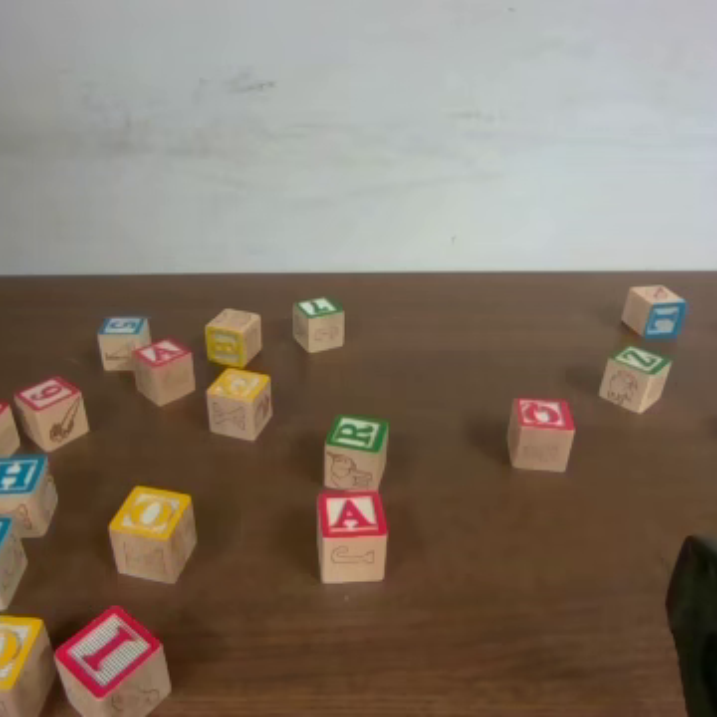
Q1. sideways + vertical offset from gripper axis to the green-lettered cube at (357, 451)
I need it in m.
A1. right: 0.024 metres, then down: 0.122 metres

